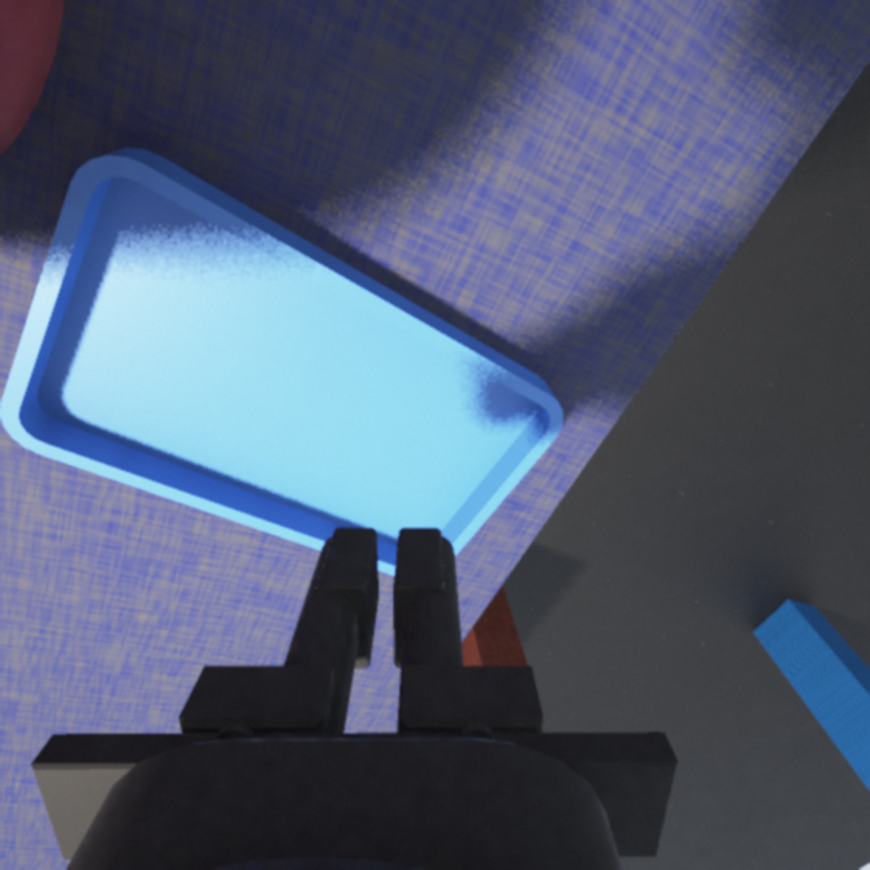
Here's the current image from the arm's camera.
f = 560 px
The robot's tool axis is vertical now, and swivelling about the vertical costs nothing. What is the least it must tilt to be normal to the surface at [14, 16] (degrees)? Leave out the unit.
85

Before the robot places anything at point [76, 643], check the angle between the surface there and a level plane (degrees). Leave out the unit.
0

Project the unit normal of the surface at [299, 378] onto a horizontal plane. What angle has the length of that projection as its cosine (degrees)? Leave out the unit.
90

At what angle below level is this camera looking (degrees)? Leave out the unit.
56

